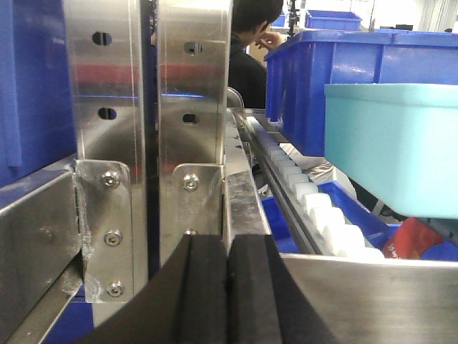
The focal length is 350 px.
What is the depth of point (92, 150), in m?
0.26
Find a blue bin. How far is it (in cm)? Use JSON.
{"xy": [37, 132], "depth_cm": 30.0}
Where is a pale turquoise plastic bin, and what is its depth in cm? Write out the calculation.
Position in the image: (391, 136)
Edge pixels: (391, 84), (391, 207)
Size in the image = 207 - 84 = 123 px
True size: about 10.7 cm
Depth = focal length * true size / size in the image = 350 * 10.7 / 123 = 30.4 cm
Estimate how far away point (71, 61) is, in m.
0.26
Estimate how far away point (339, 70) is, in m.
0.45
